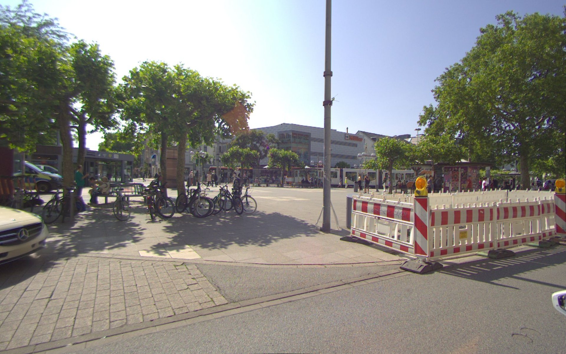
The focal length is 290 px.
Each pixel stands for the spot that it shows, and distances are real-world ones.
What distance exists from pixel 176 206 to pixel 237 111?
445 cm

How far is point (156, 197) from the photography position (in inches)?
373

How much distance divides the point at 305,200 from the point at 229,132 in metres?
6.75

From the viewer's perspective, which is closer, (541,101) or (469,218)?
(469,218)

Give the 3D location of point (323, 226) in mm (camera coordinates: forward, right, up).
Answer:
(8340, 1099, -1307)

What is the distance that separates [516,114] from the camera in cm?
2939

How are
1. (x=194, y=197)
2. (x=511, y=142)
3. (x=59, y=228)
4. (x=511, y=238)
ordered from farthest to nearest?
(x=511, y=142) > (x=194, y=197) > (x=59, y=228) > (x=511, y=238)

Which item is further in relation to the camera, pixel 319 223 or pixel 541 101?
pixel 541 101

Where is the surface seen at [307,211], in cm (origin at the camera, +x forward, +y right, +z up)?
(1138, 85, -122)

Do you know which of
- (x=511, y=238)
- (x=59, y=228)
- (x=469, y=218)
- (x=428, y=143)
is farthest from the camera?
(x=428, y=143)

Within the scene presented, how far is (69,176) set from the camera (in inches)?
413

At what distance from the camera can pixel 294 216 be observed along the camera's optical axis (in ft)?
33.6

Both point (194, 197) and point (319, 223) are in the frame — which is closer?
point (319, 223)

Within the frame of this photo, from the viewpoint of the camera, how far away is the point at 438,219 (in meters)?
5.51

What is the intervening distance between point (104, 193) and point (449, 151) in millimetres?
23140

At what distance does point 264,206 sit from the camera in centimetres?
1270

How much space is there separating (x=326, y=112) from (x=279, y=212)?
439cm

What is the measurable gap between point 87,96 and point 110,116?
6.43m

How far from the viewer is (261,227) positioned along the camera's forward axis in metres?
8.35

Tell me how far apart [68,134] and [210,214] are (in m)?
5.96

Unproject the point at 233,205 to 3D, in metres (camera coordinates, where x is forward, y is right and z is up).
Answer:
(10.97, -1.97, -0.96)

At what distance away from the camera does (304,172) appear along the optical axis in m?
44.5

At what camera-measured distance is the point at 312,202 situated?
1498 centimetres
